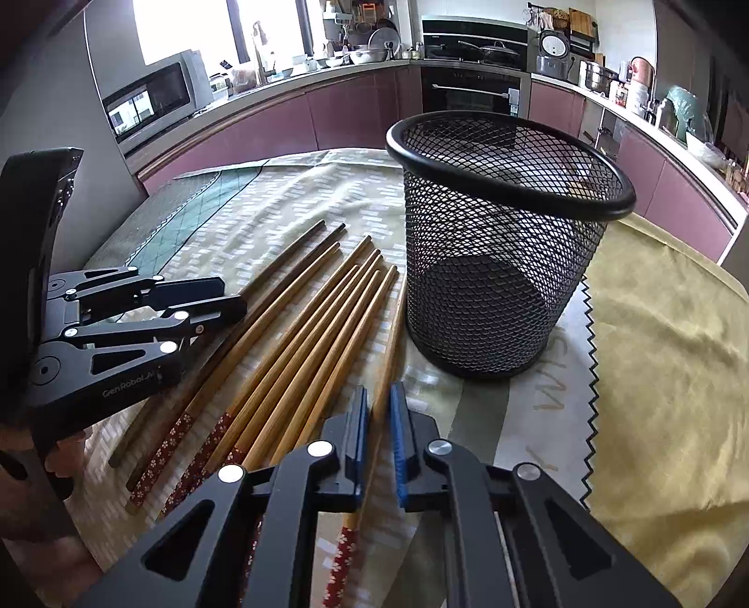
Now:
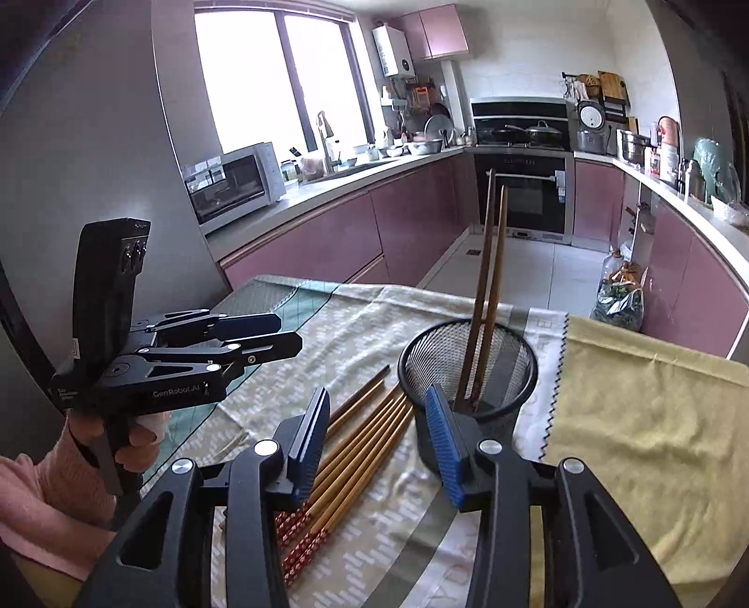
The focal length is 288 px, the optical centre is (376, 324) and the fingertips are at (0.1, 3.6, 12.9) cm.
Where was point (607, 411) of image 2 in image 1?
[641, 287]
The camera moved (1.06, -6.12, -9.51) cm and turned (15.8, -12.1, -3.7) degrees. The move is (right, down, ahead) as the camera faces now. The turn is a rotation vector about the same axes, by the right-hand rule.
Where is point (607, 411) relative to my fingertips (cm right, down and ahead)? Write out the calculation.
Same point in image 1: (641, 287)
Lens distortion: too large to triangulate
Estimated depth: about 19.7 cm
Right of the camera: about 21.8 cm
Down from the camera: about 8.2 cm
From the fingertips = (right, down, depth) - fingertips = (21.8, 8.2, 19.7) - (0.1, 3.6, 12.9) = (21.7, 4.6, 6.8) cm
Between the fingers? no
